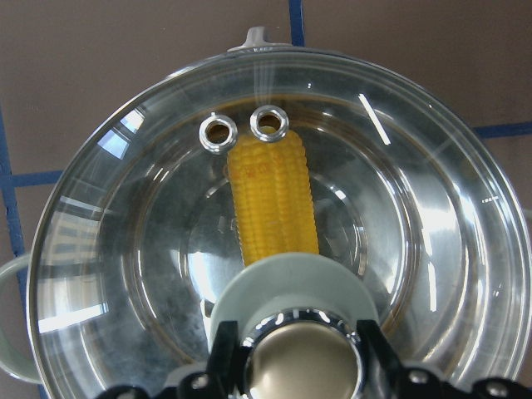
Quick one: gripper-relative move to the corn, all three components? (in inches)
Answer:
0.5 to the left, 2.7 up and 2.5 forward
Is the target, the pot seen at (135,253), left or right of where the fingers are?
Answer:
left
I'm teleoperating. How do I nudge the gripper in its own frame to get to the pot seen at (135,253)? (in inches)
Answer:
3.6 to the left, 0.8 up and 2.8 forward
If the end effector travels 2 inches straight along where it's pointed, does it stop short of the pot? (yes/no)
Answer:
Yes.
